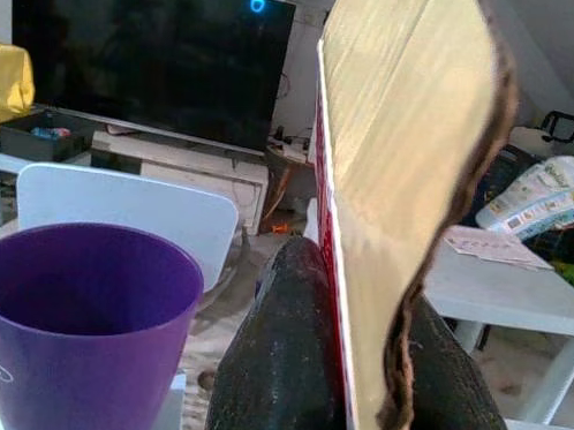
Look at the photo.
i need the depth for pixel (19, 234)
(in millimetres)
It's about 647 mm away.
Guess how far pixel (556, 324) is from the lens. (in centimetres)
About 104.6 cm.
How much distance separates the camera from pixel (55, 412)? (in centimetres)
The depth is 52.4 cm.
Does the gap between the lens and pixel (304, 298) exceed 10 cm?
Nope.
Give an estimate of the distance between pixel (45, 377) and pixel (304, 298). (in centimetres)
The distance is about 52.5 cm.
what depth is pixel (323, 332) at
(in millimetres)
I'd estimate 65 mm.
